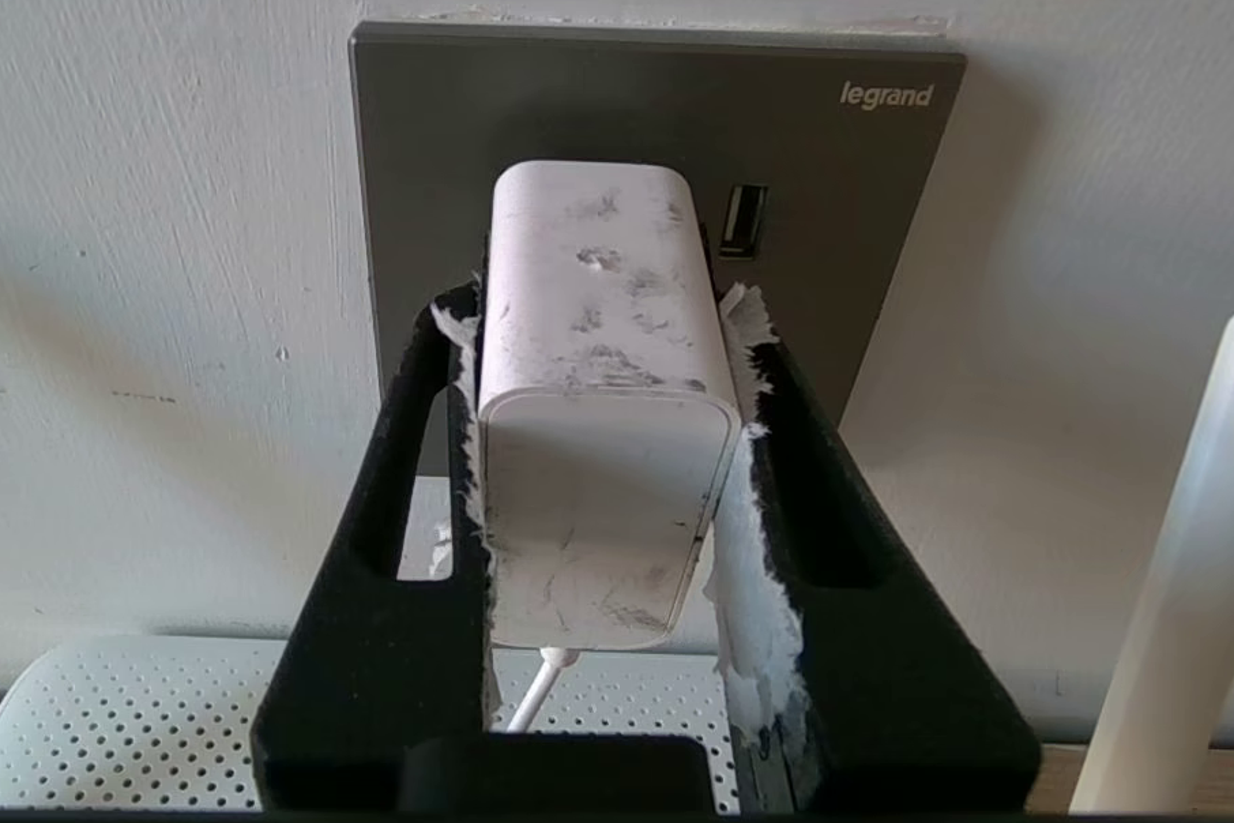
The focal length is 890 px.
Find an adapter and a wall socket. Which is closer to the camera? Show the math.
Adapter: at (599, 397), depth ≈ 9.7 cm
Wall socket: at (838, 207), depth ≈ 14.8 cm
Comparison: 9.7 < 14.8
Closer to the camera: adapter
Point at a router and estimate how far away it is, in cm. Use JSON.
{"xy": [116, 725], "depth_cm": 21.4}
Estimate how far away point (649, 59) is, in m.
0.14
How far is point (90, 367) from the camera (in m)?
0.18
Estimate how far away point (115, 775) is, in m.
0.20
